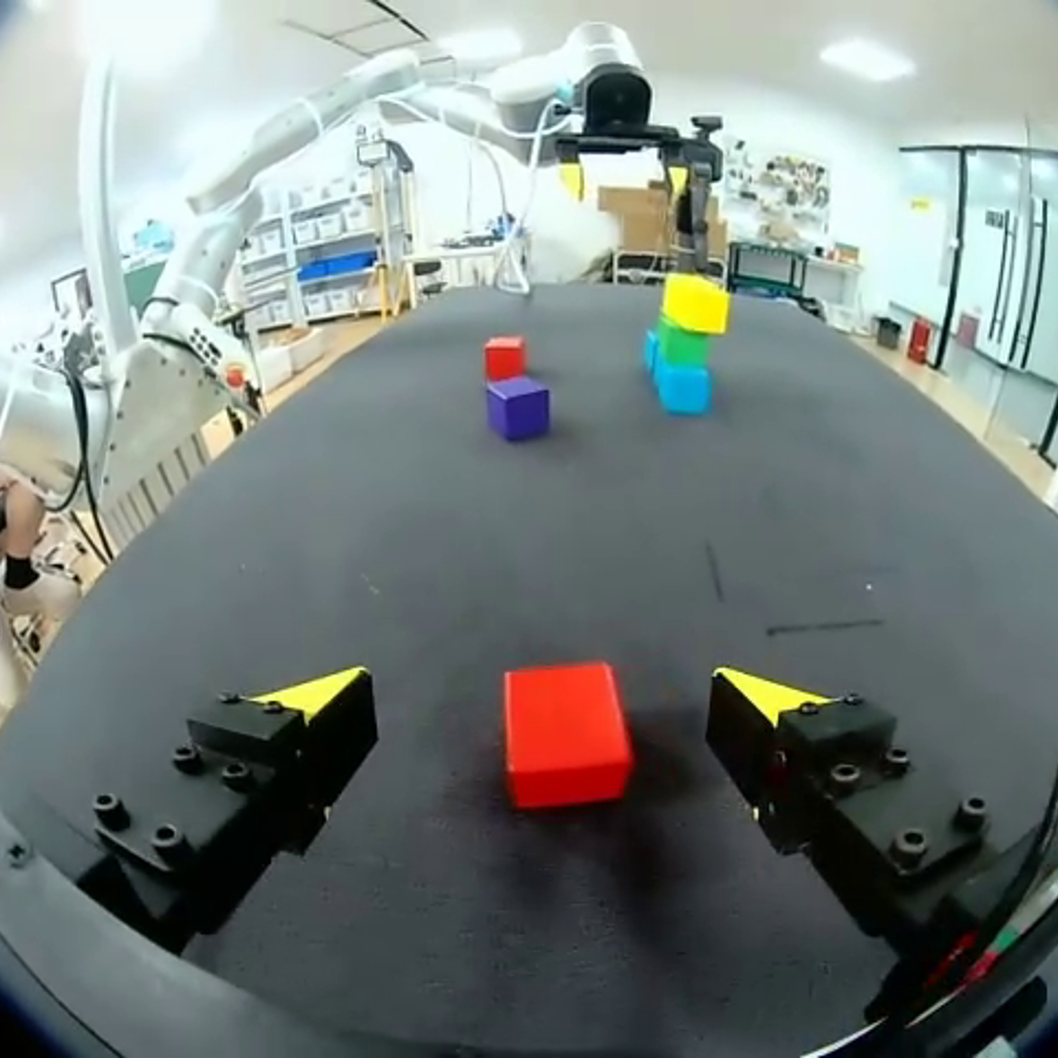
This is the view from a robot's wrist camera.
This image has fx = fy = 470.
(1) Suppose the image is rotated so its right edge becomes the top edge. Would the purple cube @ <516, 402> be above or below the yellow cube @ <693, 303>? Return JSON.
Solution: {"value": "below"}
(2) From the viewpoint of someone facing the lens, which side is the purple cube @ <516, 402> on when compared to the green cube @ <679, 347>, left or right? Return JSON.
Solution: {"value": "right"}
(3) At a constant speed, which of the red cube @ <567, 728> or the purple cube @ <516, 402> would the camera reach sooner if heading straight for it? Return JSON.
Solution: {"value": "the red cube"}
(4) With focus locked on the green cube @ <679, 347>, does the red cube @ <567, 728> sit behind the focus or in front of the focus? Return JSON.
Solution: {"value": "in front of the focus"}
